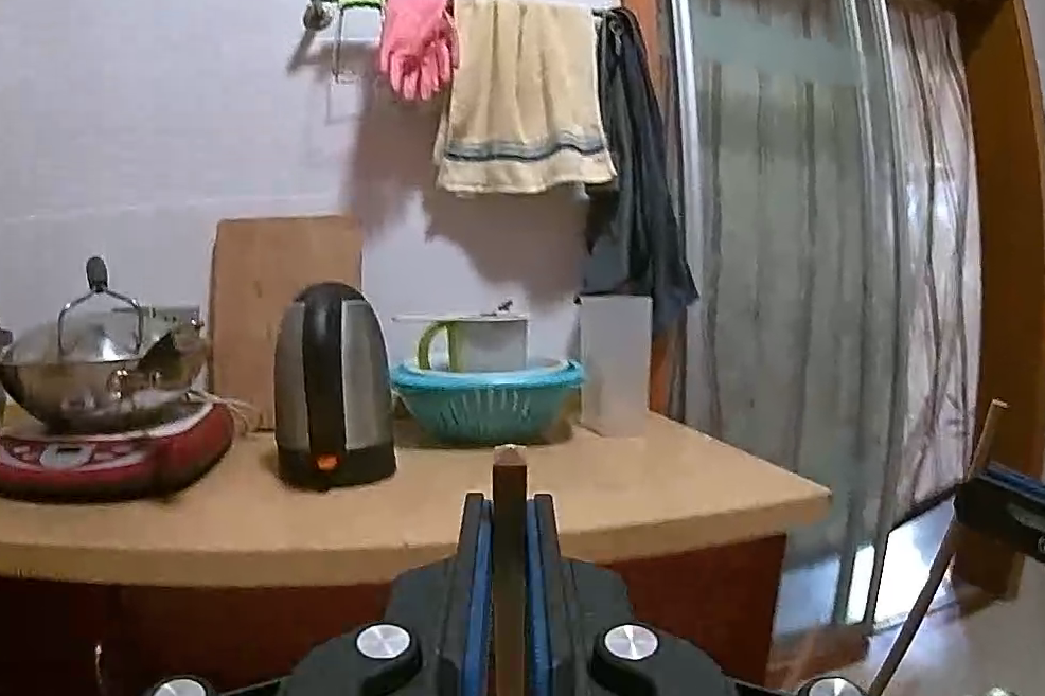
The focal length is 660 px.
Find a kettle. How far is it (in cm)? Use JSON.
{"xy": [330, 352], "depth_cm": 68.8}
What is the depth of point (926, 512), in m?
1.846
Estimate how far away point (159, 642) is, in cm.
53.5
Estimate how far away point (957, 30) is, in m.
1.667
